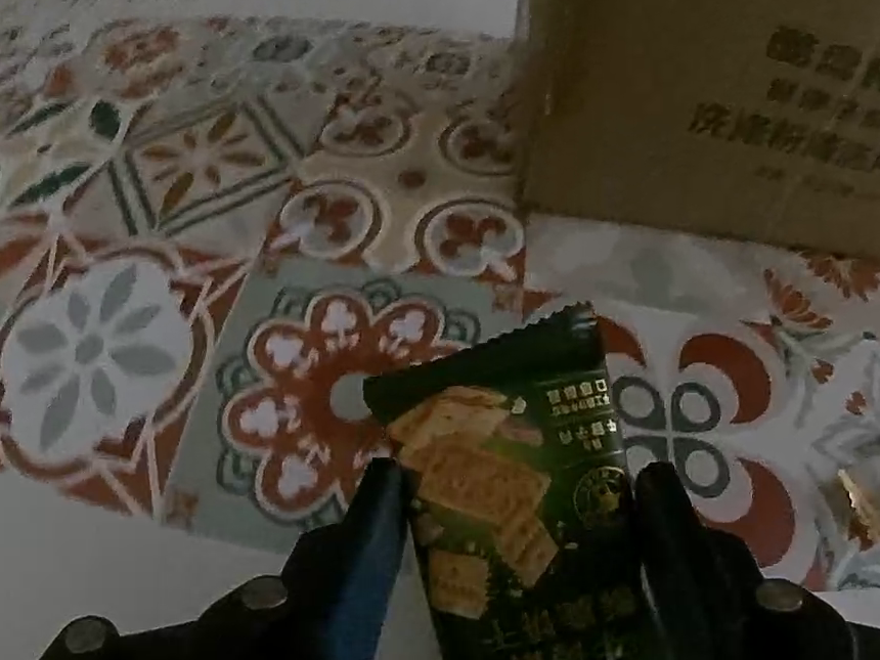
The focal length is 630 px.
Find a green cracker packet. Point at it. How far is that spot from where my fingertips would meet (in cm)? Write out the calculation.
Where the fingertips would meet: pixel (519, 482), depth ~ 13.1 cm
Green cracker packet: pixel (508, 442), depth ~ 12.0 cm
Ahead = object depth - fingertip depth = 12.0 - 13.1 = -1.1 cm
Right of the fingertips ~ -0.2 cm
Down from the fingertips ~ -1.1 cm
Total distance = sqrt(ahead**2 + right**2 + down**2) = sqrt((-1.1)**2 + (-0.2)**2 + (-1.1)**2) = 1.6 cm
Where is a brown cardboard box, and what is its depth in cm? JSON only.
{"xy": [770, 45], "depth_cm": 17.1}
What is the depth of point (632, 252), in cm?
22.9
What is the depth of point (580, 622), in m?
0.109
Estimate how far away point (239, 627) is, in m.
0.068
